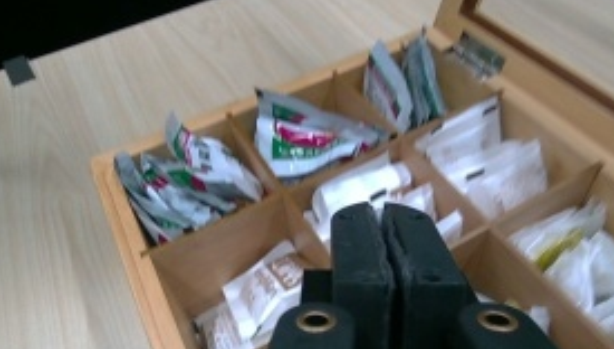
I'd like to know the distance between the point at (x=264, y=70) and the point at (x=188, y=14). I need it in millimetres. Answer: 140 millimetres
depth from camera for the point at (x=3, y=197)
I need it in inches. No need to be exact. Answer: 14 inches
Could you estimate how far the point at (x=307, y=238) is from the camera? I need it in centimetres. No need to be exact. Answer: 23 centimetres
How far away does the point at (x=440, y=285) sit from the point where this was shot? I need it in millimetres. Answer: 74 millimetres
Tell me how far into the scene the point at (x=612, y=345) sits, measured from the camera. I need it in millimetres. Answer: 168 millimetres
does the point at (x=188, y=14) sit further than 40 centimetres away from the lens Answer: yes
